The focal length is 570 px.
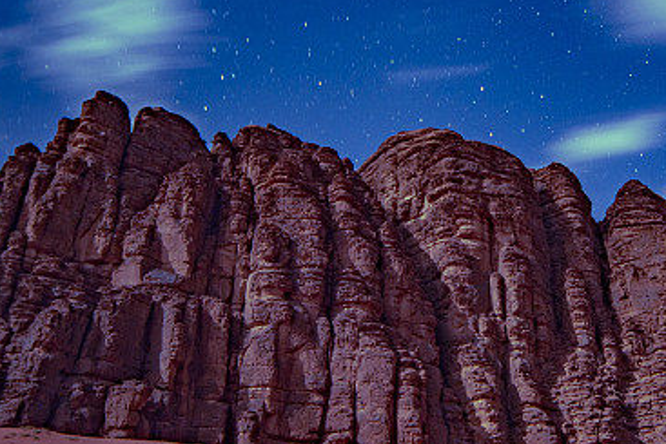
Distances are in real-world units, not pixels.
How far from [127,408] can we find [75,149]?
21.9 meters

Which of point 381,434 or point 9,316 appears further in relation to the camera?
point 9,316

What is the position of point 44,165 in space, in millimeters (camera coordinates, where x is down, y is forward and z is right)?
(-3412, 49306, -19772)

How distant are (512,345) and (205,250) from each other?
924 inches

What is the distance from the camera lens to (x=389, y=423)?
114 feet

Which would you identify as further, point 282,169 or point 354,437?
point 282,169

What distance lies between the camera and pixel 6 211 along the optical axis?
154 ft

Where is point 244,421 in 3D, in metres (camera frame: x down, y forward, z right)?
(12.53, 36.25, -5.12)

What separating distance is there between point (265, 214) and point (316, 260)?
6189 mm

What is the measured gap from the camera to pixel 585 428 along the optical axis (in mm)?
35559

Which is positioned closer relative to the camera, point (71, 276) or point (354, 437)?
point (354, 437)

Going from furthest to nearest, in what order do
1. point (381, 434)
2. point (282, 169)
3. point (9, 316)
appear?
point (282, 169)
point (9, 316)
point (381, 434)

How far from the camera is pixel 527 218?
47.2 m

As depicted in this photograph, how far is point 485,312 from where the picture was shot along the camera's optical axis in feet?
138

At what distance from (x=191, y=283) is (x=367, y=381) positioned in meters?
14.4

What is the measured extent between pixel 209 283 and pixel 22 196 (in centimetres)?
1484

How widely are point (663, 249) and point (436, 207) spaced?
20.8m

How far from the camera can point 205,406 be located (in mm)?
37689

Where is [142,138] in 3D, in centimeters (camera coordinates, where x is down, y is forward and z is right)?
(-604, 5229, -1405)

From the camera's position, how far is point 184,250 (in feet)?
144

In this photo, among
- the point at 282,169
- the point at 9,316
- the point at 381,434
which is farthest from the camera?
the point at 282,169

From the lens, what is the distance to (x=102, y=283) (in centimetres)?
4403

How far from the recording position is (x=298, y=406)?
121ft
